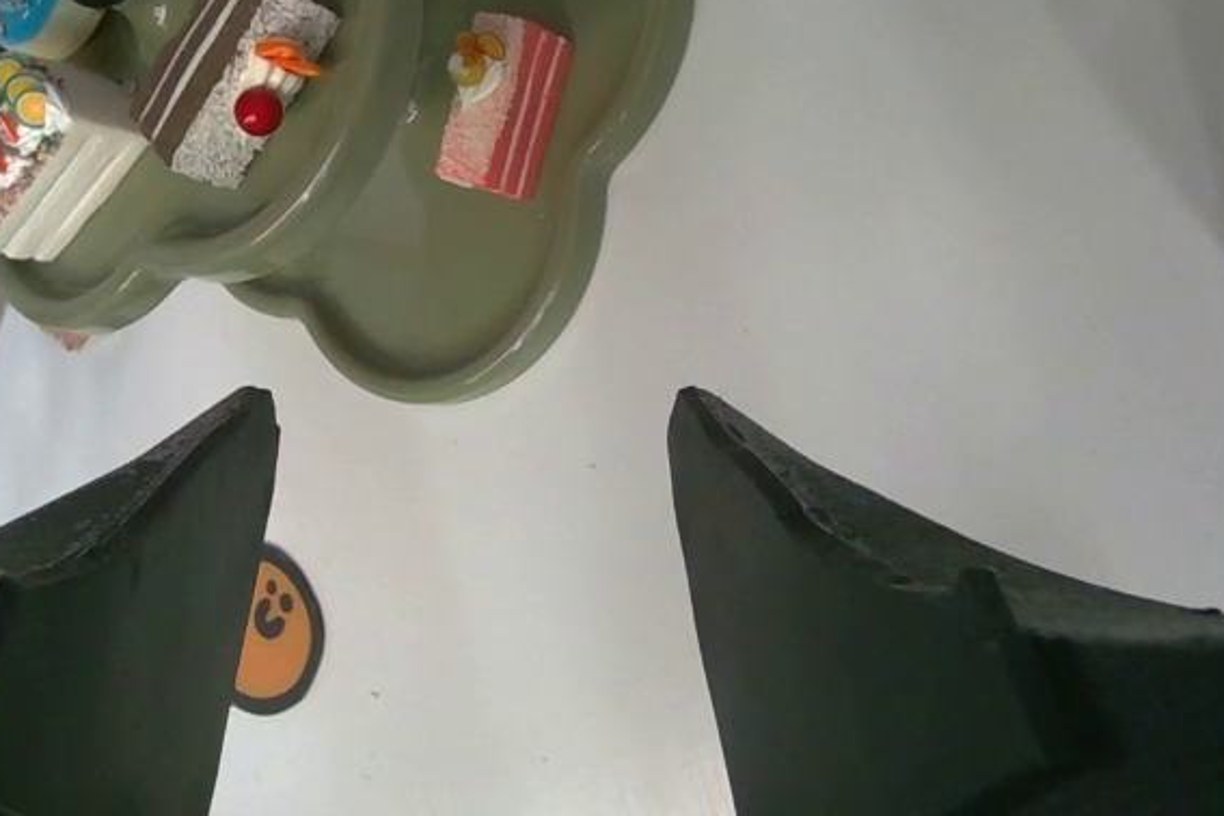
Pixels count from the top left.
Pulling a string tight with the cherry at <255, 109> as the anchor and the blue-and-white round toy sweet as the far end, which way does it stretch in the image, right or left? Left.
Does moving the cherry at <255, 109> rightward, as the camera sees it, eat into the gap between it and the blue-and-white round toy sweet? No.
